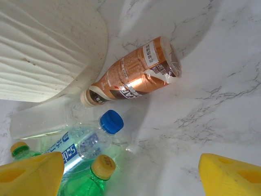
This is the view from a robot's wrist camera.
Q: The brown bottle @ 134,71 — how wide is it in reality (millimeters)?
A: 54
